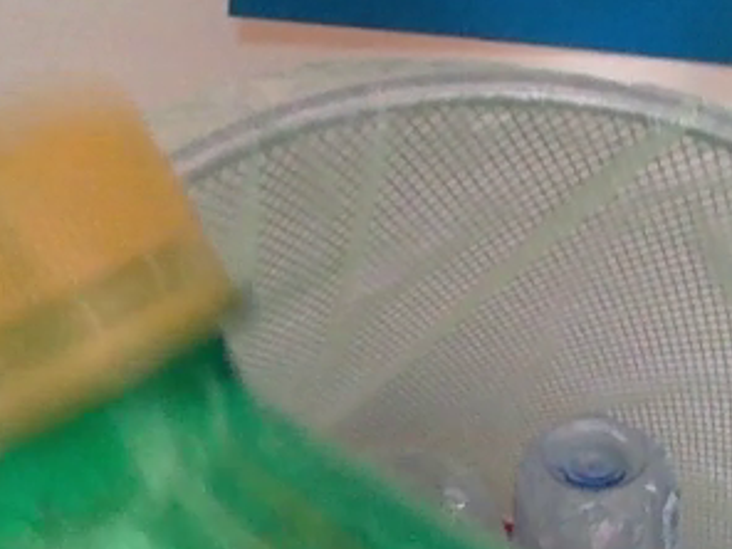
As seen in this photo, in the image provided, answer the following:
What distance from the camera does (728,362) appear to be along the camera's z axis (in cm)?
26.4

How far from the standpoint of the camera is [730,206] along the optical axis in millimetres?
233

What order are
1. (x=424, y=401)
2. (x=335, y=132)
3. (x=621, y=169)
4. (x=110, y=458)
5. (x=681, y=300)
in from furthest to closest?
(x=424, y=401) > (x=681, y=300) > (x=621, y=169) > (x=335, y=132) > (x=110, y=458)

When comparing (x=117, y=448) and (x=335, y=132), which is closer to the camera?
(x=117, y=448)

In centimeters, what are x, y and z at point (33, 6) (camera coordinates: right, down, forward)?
(-14.1, -11.4, 42.0)

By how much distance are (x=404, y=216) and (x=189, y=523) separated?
15.6cm

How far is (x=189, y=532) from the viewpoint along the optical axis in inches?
3.73

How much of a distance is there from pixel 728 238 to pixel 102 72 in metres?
0.315

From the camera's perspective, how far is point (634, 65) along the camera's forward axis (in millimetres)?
457

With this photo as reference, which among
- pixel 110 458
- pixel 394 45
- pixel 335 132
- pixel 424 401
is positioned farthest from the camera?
pixel 394 45

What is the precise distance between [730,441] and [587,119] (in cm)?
11.5

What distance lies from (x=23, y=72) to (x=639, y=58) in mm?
286

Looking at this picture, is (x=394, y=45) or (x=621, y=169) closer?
(x=621, y=169)

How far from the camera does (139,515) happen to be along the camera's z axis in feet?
0.310

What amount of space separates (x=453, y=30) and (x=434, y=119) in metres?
0.230

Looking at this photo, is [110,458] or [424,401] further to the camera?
[424,401]

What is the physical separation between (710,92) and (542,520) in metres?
0.254

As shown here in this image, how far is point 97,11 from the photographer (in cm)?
42.4

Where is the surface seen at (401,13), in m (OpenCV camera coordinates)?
(0.016, -0.114, 0.428)

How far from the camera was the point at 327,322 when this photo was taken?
0.904ft

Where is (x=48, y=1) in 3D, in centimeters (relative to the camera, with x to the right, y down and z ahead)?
(-13.4, -11.5, 41.7)

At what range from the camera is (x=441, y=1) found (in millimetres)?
421

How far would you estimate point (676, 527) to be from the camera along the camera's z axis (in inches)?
12.31
